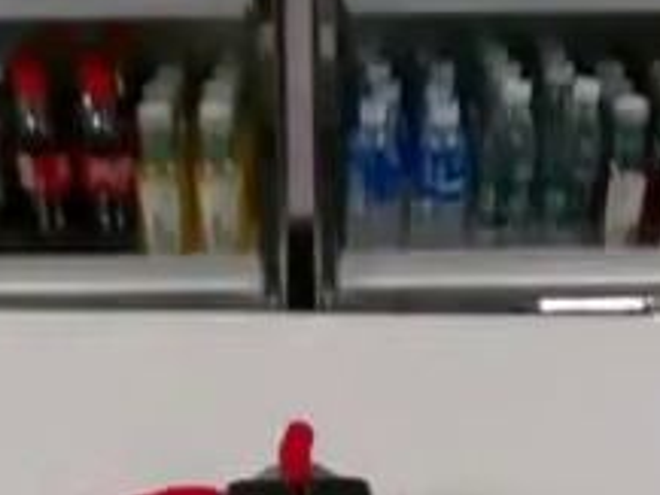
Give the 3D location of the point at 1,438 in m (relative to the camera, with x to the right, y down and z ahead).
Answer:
(-0.105, 0.061, 0.316)

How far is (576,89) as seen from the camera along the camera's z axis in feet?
3.874

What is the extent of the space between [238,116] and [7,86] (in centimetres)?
29.2

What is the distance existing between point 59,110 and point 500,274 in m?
0.552

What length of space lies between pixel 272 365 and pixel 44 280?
890 millimetres

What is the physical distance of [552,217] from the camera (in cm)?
124.3

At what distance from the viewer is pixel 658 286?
118.7 cm

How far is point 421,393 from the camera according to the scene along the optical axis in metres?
0.336

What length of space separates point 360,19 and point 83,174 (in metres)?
0.415

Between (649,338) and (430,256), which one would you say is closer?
(649,338)

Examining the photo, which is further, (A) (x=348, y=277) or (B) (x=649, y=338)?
(A) (x=348, y=277)

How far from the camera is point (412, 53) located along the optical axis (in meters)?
1.347

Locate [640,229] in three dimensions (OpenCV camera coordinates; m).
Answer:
(0.381, -0.021, 1.247)

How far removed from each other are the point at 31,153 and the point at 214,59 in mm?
286

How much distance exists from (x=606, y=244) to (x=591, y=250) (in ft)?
0.071

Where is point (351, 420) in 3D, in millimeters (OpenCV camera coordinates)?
(7, 57, 325)

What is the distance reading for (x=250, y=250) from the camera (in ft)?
4.063

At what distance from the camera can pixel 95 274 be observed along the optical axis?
1.197 m

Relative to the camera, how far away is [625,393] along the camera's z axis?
1.105ft

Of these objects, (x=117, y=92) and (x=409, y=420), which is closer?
(x=409, y=420)

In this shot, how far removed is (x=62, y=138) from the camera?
3.913ft
